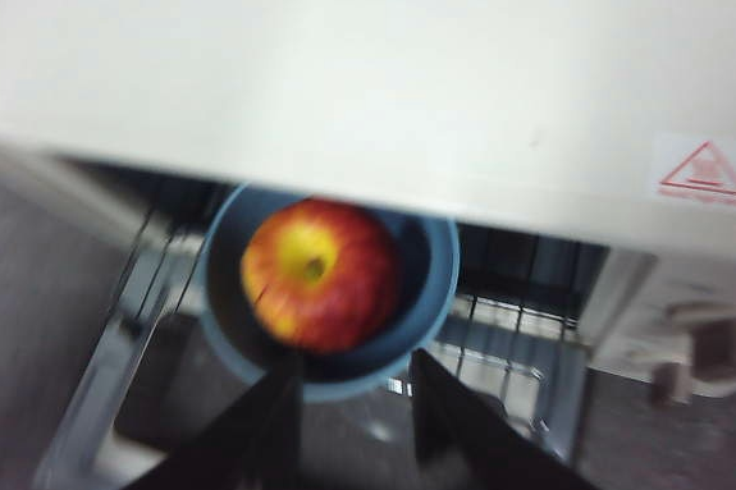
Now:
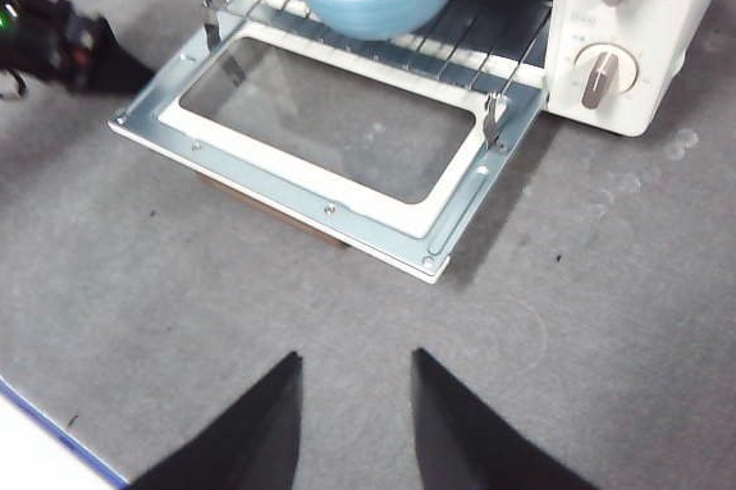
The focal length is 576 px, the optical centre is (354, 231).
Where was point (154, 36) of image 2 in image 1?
[58, 282]
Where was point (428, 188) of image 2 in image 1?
hidden
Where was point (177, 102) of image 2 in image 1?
[110, 433]
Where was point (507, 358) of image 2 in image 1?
out of view
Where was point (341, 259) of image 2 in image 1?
out of view
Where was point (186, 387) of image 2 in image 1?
out of view
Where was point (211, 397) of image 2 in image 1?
out of view
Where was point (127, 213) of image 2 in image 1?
out of view
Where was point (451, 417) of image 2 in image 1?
on the gripper
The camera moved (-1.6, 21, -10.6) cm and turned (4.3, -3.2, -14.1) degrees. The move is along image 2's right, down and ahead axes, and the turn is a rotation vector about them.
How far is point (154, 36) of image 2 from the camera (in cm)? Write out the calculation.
In image 1: (58, 282)
Lens distortion: small
Corrected for the turn = (58, 282) rotated by (-4.3, 3.2, 14.1) degrees = (87, 255)
Parallax in y = 255 - 36 = 219 px
Pixels from centre = 255 - 231 = 24 px
Depth = (focal length × move down - pixels from centre × move ahead) / parallax = (576 × 21 - 24 × (-10.6)) / 219 = (12096 - (-254.4)) / 219 = 12350.4 / 219 = 56.4 cm
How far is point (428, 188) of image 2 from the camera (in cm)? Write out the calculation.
In image 1: hidden, so can't triangulate
Estimated depth ≈ 42.3 cm
